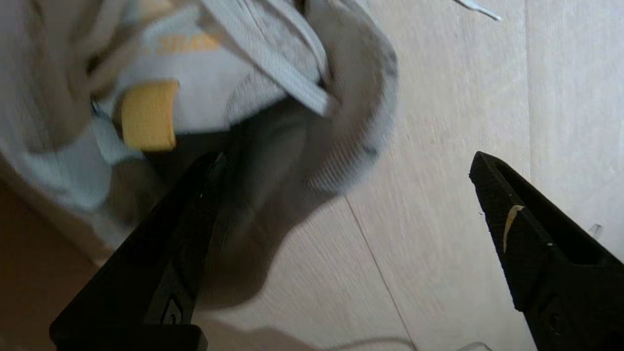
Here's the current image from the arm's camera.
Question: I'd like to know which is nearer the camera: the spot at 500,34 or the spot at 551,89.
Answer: the spot at 500,34

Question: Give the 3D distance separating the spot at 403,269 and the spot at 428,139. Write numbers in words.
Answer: fourteen centimetres

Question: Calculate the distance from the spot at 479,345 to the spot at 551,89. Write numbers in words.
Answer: thirty-eight centimetres

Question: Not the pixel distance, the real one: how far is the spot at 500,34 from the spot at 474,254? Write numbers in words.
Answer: twenty-four centimetres

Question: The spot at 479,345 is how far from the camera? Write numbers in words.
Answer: fifty centimetres

